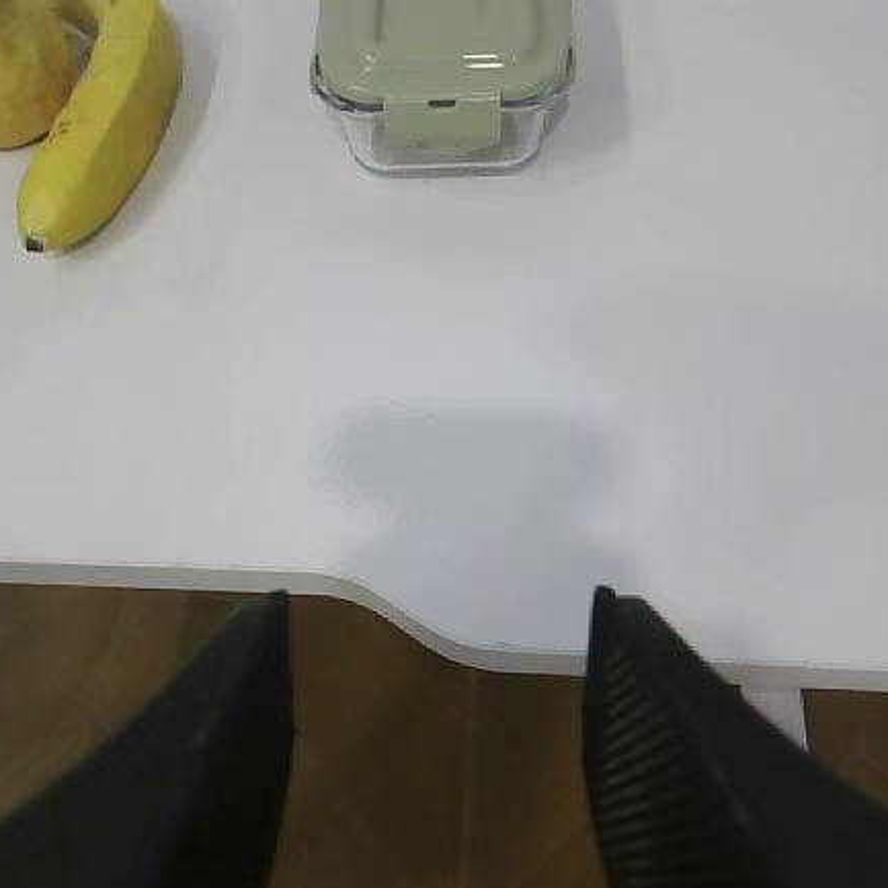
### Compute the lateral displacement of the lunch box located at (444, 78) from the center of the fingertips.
Right: 1.0 cm

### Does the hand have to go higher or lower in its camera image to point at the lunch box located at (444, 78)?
Up

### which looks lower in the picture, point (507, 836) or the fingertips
Point (507, 836)

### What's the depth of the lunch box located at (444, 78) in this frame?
39.1 cm

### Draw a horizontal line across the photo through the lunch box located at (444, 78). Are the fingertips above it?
No

